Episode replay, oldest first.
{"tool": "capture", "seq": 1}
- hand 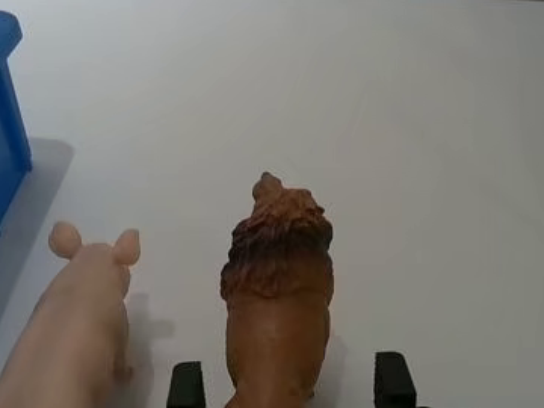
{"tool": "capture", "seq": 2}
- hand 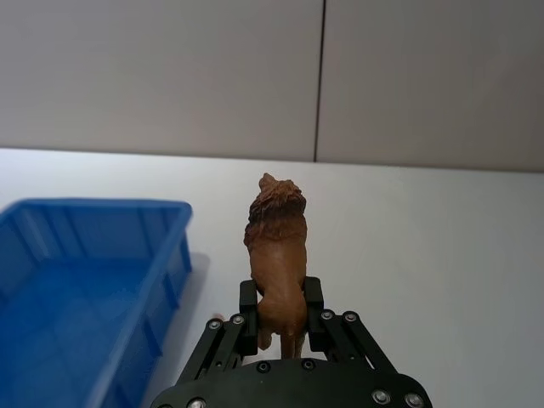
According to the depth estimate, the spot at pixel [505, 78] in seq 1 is 379 millimetres from the camera.
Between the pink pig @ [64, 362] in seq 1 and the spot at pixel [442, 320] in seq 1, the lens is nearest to the pink pig @ [64, 362] in seq 1.
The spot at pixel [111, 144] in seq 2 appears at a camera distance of 587 millimetres.
